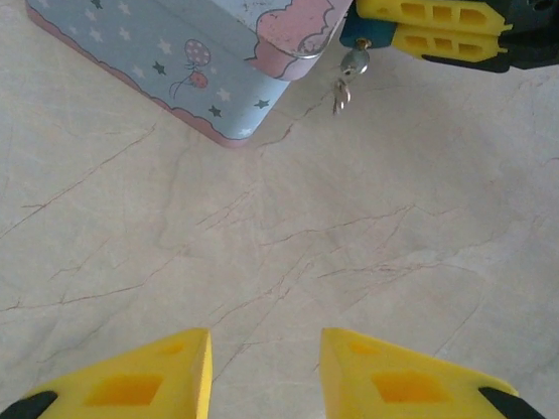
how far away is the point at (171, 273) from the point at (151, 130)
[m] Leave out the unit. 0.069
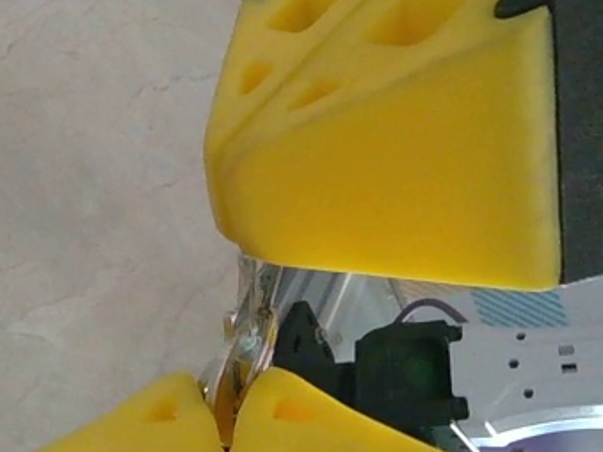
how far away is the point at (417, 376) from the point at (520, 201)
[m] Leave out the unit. 0.394
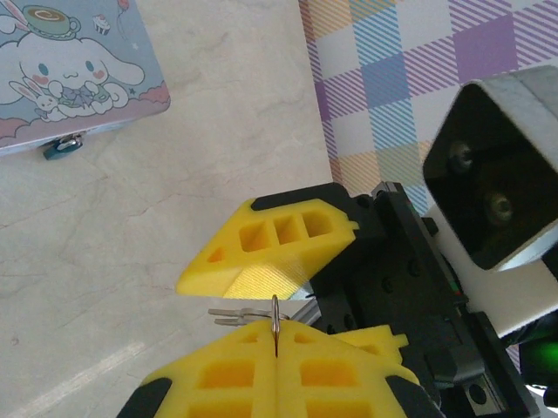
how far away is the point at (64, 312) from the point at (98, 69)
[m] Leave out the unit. 0.213
